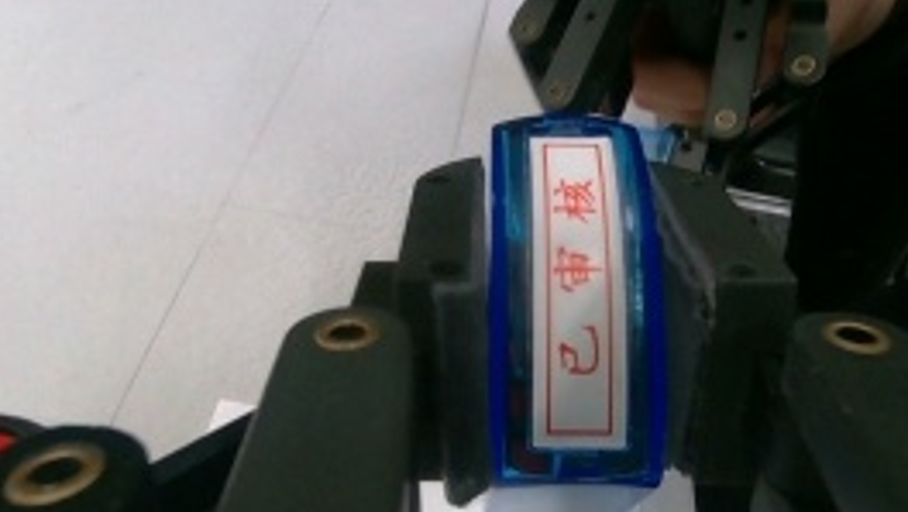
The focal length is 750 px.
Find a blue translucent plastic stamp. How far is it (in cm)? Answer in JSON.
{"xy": [576, 328], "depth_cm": 9.4}
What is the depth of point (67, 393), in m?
0.250
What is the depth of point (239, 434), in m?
0.080
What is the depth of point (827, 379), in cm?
7.1
